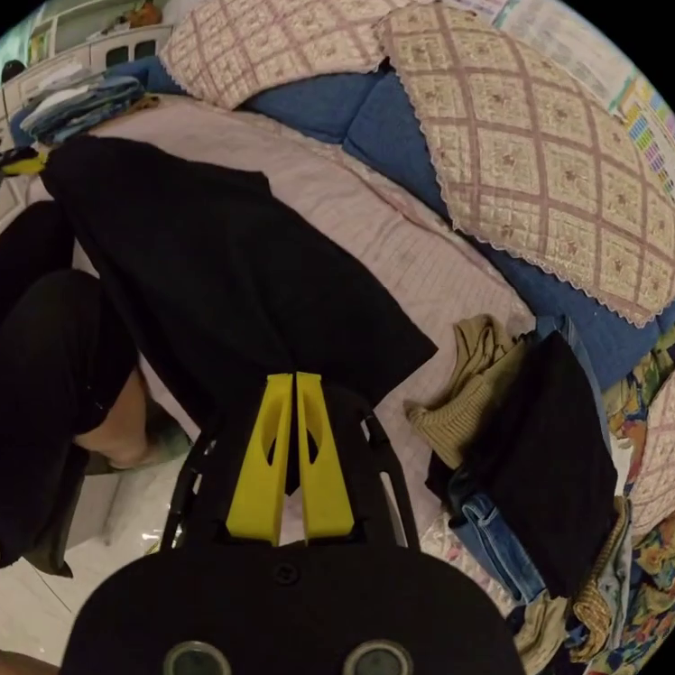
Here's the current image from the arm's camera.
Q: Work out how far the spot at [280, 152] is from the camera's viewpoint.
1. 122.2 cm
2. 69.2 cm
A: 2
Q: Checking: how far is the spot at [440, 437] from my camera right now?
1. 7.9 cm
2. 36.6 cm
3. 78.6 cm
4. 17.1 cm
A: 2
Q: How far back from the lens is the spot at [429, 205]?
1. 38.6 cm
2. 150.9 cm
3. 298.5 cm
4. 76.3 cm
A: 4
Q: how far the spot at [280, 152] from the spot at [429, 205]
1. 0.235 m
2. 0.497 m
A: 2
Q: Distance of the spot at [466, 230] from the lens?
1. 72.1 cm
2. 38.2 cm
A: 1
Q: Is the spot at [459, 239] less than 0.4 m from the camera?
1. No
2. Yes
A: 1
